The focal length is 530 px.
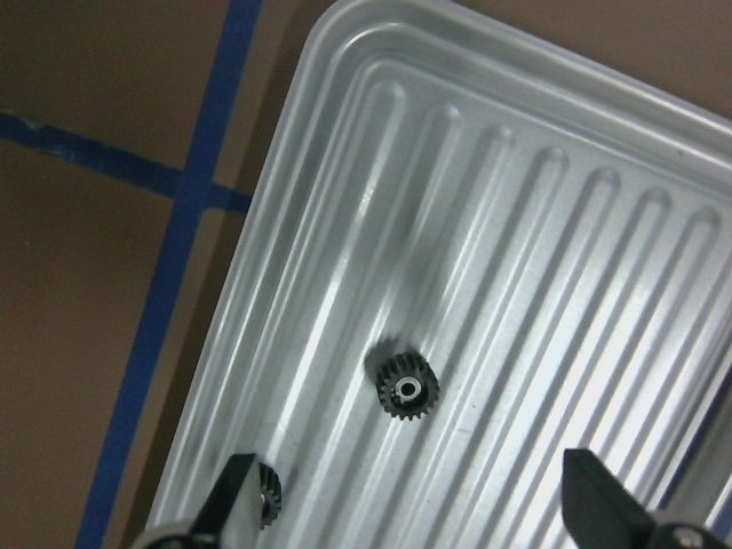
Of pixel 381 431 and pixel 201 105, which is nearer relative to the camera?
pixel 201 105

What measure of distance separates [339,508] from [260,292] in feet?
0.296

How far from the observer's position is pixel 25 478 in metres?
0.197

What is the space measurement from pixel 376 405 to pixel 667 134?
0.140 meters

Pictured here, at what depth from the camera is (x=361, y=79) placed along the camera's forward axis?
0.571ft

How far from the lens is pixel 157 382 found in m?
0.193

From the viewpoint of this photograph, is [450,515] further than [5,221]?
Yes

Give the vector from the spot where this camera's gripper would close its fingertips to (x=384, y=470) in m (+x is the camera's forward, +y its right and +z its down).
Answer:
(0.043, -0.006, 0.016)

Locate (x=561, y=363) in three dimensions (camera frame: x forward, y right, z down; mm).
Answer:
(197, 70, 34)

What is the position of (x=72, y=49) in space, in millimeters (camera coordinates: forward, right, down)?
(169, -97, -71)

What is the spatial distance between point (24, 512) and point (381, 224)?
6.88 inches

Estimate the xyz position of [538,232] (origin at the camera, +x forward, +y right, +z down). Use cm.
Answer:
(18.7, 5.8, -1.4)

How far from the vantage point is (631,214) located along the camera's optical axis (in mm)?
187

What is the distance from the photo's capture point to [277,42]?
0.172 metres

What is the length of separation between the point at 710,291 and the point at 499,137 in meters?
0.098

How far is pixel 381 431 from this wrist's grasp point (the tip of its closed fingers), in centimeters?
4.0

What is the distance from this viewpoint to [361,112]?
0.578 feet

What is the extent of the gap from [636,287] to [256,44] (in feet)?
0.517

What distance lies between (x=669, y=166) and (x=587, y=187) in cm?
3.0

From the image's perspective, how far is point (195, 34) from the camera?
0.170m

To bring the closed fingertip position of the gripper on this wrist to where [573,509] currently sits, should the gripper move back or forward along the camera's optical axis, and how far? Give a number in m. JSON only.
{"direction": "back", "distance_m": 0.020}

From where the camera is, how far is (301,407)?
0.196 meters

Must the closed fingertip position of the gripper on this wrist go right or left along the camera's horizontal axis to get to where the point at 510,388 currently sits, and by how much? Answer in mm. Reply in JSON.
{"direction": "right", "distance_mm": 41}

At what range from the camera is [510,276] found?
19.0 cm

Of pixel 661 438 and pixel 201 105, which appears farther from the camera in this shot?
pixel 661 438
